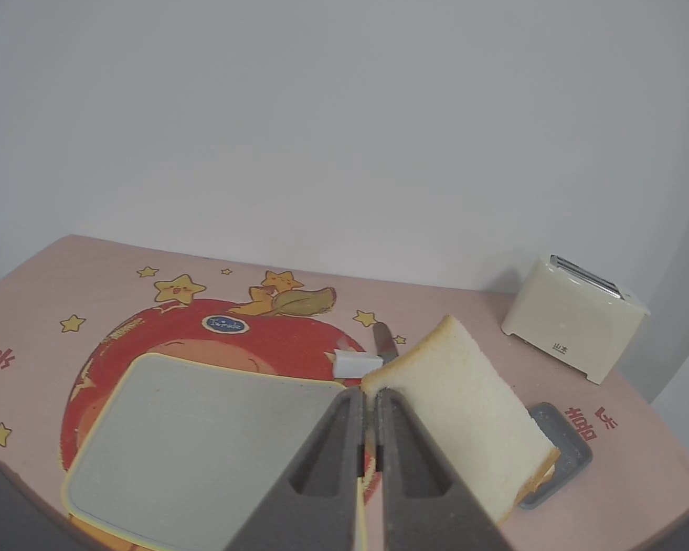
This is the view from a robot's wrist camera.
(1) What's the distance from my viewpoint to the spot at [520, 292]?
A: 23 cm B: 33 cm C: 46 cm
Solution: C
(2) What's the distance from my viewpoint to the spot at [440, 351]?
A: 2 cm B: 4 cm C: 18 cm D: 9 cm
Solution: D
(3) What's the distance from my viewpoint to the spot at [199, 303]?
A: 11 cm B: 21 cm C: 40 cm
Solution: C
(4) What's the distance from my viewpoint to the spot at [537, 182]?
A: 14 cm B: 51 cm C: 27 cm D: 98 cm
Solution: B
